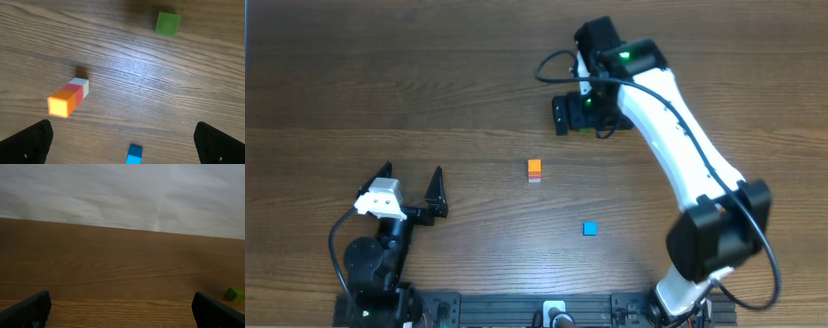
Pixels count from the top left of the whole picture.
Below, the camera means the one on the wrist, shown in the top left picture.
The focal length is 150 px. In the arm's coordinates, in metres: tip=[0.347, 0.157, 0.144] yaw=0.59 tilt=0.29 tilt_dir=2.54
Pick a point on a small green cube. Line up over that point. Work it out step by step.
Small green cube: at (167, 24)
Going straight down, the gripper lands at: (140, 70)
Gap right in the image ≈ 0.036 m
Gap up in the image ≈ 0.068 m
Image right, in the arm's axes = (cos(yaw), sin(yaw)) = (cos(0.59), sin(0.59)) = (0.831, 0.556)
Image up, in the arm's axes = (-sin(yaw), cos(yaw)) = (-0.556, 0.831)
Move = gap right × image right + gap up × image up = 0.036 × (0.831, 0.556) + 0.068 × (-0.556, 0.831) = (-0.008, 0.077) m
Target = tip + move = (0.347, 0.157) + (-0.008, 0.077) = (0.339, 0.234) m
Distance to move = √((-0.008)² + 0.077²) = 0.077 m
Lined up before moving (within 0.02 m)? 0.077 ≥ 0.02, so no
